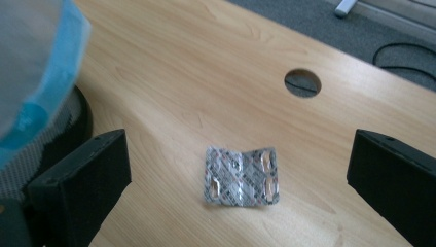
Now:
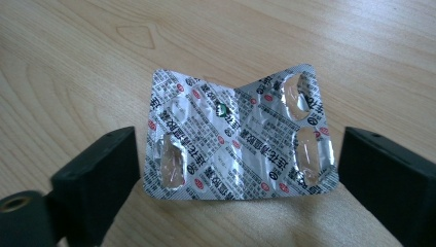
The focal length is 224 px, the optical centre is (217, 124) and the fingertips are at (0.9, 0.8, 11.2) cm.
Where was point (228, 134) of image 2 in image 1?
[237, 176]
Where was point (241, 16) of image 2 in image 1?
[246, 110]
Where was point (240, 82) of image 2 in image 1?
[244, 148]
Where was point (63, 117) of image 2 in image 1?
[159, 162]
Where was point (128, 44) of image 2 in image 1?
[189, 125]
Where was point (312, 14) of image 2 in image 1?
[286, 111]
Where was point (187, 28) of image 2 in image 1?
[218, 116]
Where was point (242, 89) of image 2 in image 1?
[244, 153]
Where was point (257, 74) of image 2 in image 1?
[253, 144]
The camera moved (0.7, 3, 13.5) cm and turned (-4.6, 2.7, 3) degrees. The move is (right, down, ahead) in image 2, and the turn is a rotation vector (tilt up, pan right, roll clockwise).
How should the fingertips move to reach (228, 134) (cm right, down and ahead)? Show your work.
Same point in image 1: (237, 176)
Lens distortion: small
Corrected for the turn = (237, 176) rotated by (4.6, -2.7, -3) degrees = (228, 156)
Disparity in y = 156 - 134 = 22 px
Pixels from centre = 156 - 124 = 32 px
Depth = (focal length × move down - pixels from centre × move ahead) / disparity = (224 × 3 - 32 × 13.5) / 22 = (672 - 432) / 22 = 240 / 22 = 10.9 cm
Right of the camera = (x - centre x) × depth / focal length = (228 - 217) × 10.9 / 224 = 0.5 cm
Down from the camera = (y - centre y) × depth / focal length = (134 - 124) × 10.9 / 224 = 0.5 cm
From the fingertips = (right, down, depth) - fingertips = (0.5, 0.5, 10.9) - (0.9, 0.8, 11.2) = (-0.4, -0.3, -0.3) cm
Would closing now pinch that exact spot? yes
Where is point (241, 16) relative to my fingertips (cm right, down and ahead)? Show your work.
Same point in image 1: (246, 110)
Lens distortion: small
Corrected for the turn = (246, 110) rotated by (4.6, -2.7, -3) degrees = (234, 91)
Disparity in y = 91 - 16 = 75 px
Pixels from centre = 91 - 124 = -33 px
Depth = (focal length × move down - pixels from centre × move ahead) / disparity = (224 × 3 - (-33) × 13.5) / 75 = (672 - (-445.5)) / 75 = 1117.5 / 75 = 14.9 cm
Right of the camera = (x - centre x) × depth / focal length = (241 - 217) × 14.9 / 224 = 1.6 cm
Down from the camera = (y - centre y) × depth / focal length = (16 - 124) × 14.9 / 224 = -7.2 cm
From the fingertips = (right, down, depth) - fingertips = (1.6, -7.2, 14.9) - (0.9, 0.8, 11.2) = (0.7, -8.0, 3.7) cm
Would closing now pinch that exact spot? no
